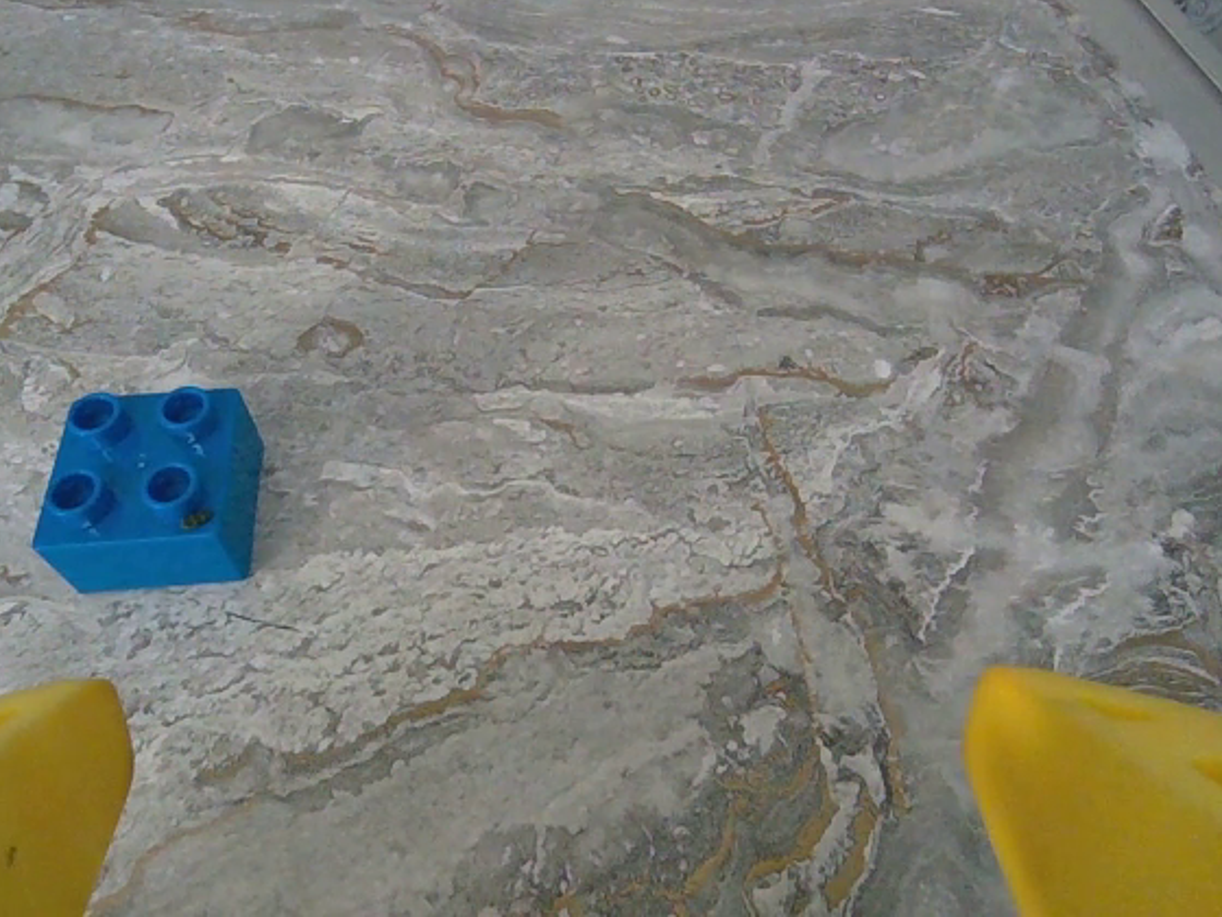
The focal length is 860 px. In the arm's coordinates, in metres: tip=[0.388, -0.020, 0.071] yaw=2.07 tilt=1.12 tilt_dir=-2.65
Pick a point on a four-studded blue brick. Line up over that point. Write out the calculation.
Four-studded blue brick: at (151, 487)
Spot straight below the gripper: (547, 828)
Offset right in the image ≈ -0.067 m
Offset up in the image ≈ 0.048 m
Image right, in the arm's axes = (cos(yaw), sin(yaw)) = (cos(2.07), sin(2.07)) = (-0.479, 0.878)
Image up, in the arm's axes = (-sin(yaw), cos(yaw)) = (-0.878, -0.479)
Move = offset right × image right + offset up × image up = -0.067 × (-0.479, 0.878) + 0.048 × (-0.878, -0.479) = (-0.010, -0.082) m
Goal = tip + move = (0.388, -0.020) + (-0.010, -0.082) = (0.378, -0.102) m
Distance to move = √((-0.010)² + (-0.082)²) = 0.083 m
Already lined up (within 0.02 m)? 0.083 ≥ 0.02, so no
